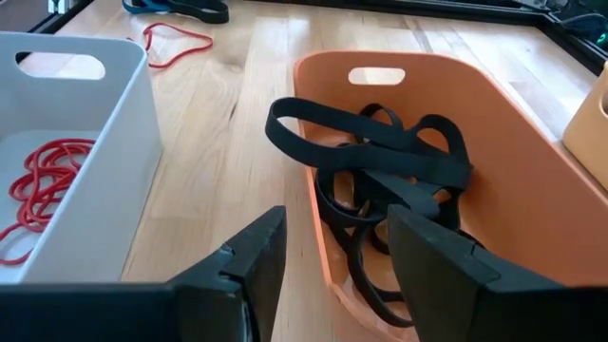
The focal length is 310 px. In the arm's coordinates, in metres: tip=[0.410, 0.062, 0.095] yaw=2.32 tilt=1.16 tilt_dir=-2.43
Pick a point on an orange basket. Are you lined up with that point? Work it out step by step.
Orange basket: pixel (535, 203)
Going straight down, the gripper lands at: (307, 322)
Gap right in the picture ≈ 0.133 m
Gap up in the picture ≈ 0.054 m
Picture right, in the arm's axes = (cos(yaw), sin(yaw)) = (cos(2.32), sin(2.32)) = (-0.681, 0.732)
Picture up, in the arm's axes = (-sin(yaw), cos(yaw)) = (-0.732, -0.681)
Move = gap right × picture right + gap up × picture up = 0.133 × (-0.681, 0.732) + 0.054 × (-0.732, -0.681) = (-0.130, 0.061) m
Target = tip + move = (0.410, 0.062) + (-0.130, 0.061) = (0.280, 0.123) m
Length of the move = √((-0.130)² + 0.061²) = 0.144 m
Lined up (within 0.02 m)? 0.144 ≥ 0.02, so no
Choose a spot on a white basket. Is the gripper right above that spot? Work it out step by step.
White basket: pixel (53, 108)
Going straight down, the gripper lands at: (307, 322)
Gap right in the picture ≈ -0.203 m
Gap up in the picture ≈ 0.141 m
Picture right, in the arm's axes = (cos(yaw), sin(yaw)) = (cos(2.32), sin(2.32)) = (-0.681, 0.732)
Picture up, in the arm's axes = (-sin(yaw), cos(yaw)) = (-0.732, -0.681)
Move = gap right × picture right + gap up × picture up = -0.203 × (-0.681, 0.732) + 0.141 × (-0.732, -0.681) = (0.035, -0.245) m
Target = tip + move = (0.410, 0.062) + (0.035, -0.245) = (0.445, -0.183) m
Length of the move = √(0.035² + (-0.245)²) = 0.247 m
Lined up (within 0.02 m)? 0.247 ≥ 0.02, so no
